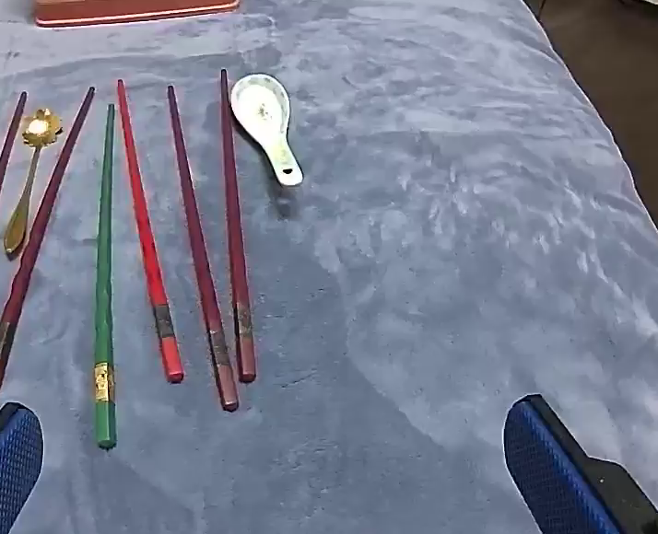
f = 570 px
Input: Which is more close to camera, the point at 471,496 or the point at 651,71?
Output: The point at 471,496, by the look of it.
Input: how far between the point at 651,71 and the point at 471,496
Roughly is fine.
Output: My estimate is 33 inches.
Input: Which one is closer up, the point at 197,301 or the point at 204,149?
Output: The point at 197,301.
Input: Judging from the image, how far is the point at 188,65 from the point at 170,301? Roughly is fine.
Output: Roughly 8 inches in a straight line.
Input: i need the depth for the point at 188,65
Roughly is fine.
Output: 16 inches from the camera.
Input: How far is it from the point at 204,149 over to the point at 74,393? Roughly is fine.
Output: Around 7 inches.
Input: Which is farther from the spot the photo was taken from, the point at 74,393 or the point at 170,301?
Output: the point at 170,301
